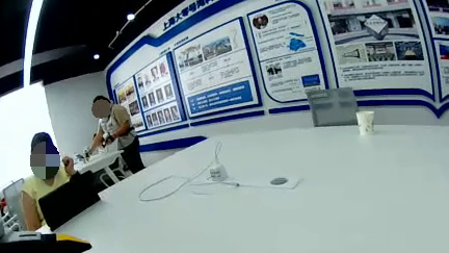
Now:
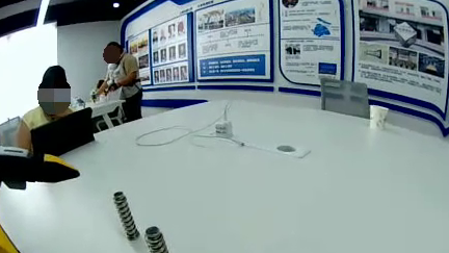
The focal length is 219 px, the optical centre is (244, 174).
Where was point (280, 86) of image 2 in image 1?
[269, 109]
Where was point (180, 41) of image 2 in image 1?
[165, 82]
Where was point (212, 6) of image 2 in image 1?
[188, 42]
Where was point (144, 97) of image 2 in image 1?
[142, 142]
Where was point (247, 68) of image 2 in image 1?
[235, 97]
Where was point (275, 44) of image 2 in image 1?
[256, 67]
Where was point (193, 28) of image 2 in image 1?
[175, 67]
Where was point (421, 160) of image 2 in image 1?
[414, 158]
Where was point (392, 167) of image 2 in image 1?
[384, 174]
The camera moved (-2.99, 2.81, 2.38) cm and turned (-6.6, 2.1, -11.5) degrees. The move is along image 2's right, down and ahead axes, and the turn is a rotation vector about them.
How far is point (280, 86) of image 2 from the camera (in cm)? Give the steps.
Match in image 1: (269, 109)
Lens distortion: too large to triangulate
Depth by eye ~ 220.9 cm
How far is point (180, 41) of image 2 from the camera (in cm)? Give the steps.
Match in image 1: (165, 82)
Lens distortion: too large to triangulate
Depth by eye ~ 272.2 cm
